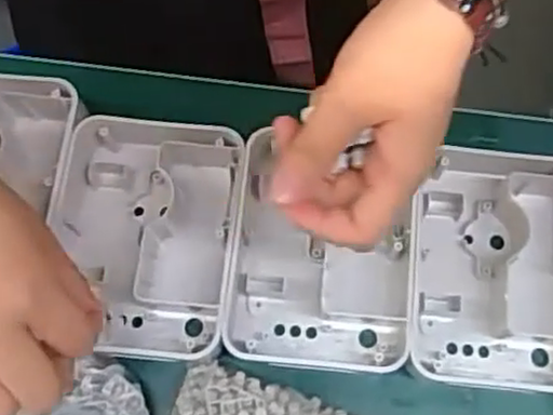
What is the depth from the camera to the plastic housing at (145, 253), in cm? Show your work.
Edges: (141, 119), (141, 359)
Physical size parallel to the image plane ≈ 13.8 cm
Apparent size = 359 − 119 = 240 px
Focal length ≈ 740 px
Depth = focal length × physical size ÷ apparent size = 740 × 13.8 ÷ 240 = 42.5 cm
